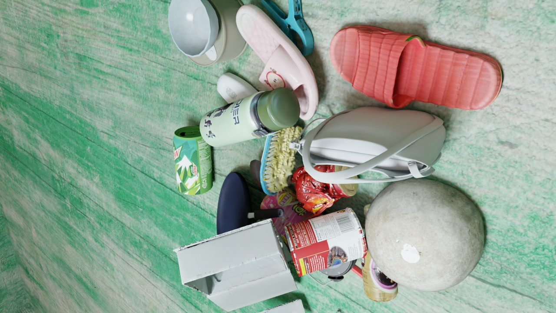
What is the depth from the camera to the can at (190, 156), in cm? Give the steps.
Edge pixels: (189, 125), (196, 194)
Actual span across the line of sight ≈ 15.9 cm
Span in the image = √((196 − 189)² + (194 − 125)²) = 69 px
Focal length ≈ 400 px
Depth = focal length × actual span / span in the image = 400 × 15.9 / 69 = 92.2 cm
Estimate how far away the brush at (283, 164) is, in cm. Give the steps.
Edge pixels: (284, 128), (271, 195)
Actual span across the line of sight ≈ 12.4 cm
Span in the image = √((284 − 271)² + (195 − 128)²) = 68 px
Depth = focal length × actual span / span in the image = 400 × 12.4 / 68 = 72.9 cm
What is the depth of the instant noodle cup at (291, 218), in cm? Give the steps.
Edge pixels: (260, 205), (315, 216)
Actual span across the line of sight ≈ 11.1 cm
Span in the image = √((315 − 260)² + (216 − 205)²) = 56 px
Depth = focal length × actual span / span in the image = 400 × 11.1 / 56 = 79.3 cm
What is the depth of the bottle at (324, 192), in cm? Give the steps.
Edge pixels: (294, 187), (357, 187)
Actual span across the line of sight ≈ 11.0 cm
Span in the image = 357 − 294 = 63 px
Depth = focal length × actual span / span in the image = 400 × 11.0 / 63 = 69.8 cm
